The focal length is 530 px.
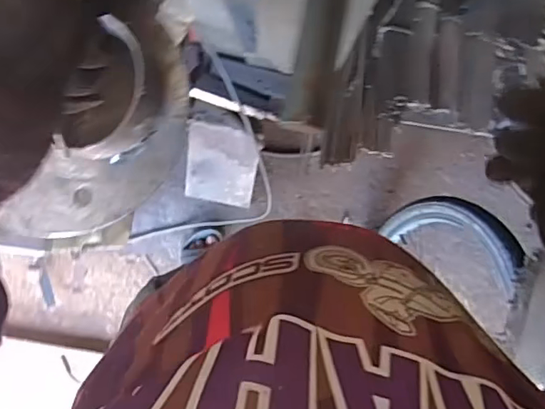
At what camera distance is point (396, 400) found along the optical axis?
0.24 meters

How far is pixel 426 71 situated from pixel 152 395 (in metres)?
0.80

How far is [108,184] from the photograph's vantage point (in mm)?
475

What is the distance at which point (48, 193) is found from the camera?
0.48 metres

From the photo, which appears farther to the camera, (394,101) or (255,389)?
(394,101)

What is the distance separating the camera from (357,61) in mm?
900

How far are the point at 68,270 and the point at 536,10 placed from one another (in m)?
1.15

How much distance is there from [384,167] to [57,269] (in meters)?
0.85

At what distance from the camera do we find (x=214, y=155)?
1131mm

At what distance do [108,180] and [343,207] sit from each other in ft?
3.00

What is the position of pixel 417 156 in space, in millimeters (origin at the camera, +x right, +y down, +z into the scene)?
(348, -120, 1334)

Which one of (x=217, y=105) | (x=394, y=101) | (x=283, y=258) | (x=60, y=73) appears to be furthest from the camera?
(x=217, y=105)

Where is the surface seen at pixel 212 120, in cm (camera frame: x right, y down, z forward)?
(-12.4, -17.2, 106.7)

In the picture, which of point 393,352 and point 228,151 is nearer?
point 393,352

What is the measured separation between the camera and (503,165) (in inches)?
14.06

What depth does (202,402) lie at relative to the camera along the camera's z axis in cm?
21.5

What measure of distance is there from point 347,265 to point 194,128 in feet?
2.69

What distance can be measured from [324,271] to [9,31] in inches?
8.18

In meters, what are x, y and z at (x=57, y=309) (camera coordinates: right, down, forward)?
(-0.533, 0.258, 1.296)

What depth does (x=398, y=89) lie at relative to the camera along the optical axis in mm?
884

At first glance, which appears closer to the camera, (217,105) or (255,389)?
(255,389)

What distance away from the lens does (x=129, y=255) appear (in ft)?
4.29

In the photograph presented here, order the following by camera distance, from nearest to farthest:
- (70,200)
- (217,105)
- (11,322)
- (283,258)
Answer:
(283,258)
(70,200)
(217,105)
(11,322)
